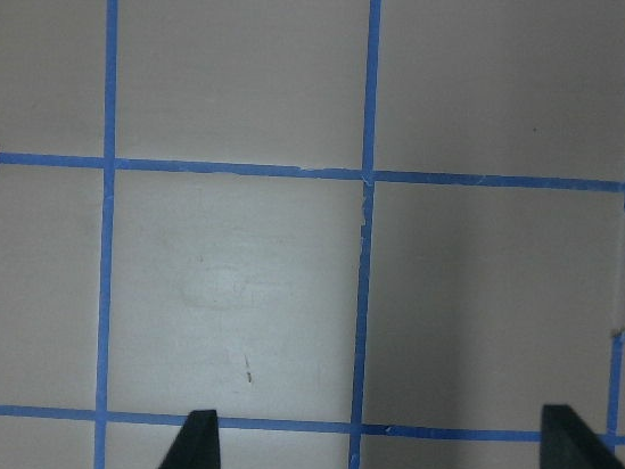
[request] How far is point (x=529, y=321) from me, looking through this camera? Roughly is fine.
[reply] 19 in.
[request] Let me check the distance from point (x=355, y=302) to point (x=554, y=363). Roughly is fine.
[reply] 8 in.
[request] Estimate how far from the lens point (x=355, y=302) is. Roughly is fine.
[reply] 19 in.
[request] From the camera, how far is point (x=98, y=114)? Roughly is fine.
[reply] 20 in.
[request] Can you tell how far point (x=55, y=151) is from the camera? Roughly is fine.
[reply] 20 in.
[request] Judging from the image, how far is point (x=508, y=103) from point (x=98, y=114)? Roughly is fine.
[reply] 15 in.
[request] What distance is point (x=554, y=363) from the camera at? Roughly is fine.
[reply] 19 in.
